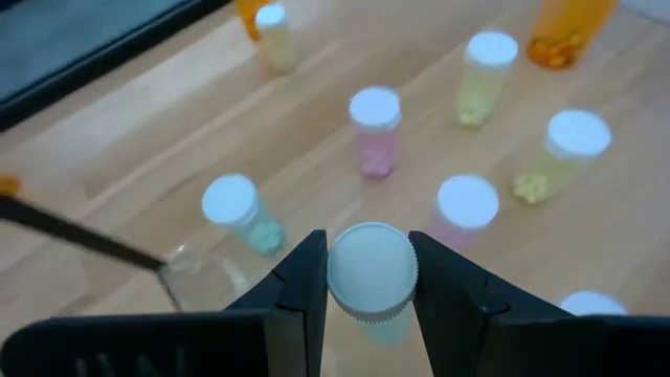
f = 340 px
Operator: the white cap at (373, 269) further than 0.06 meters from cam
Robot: Yes.
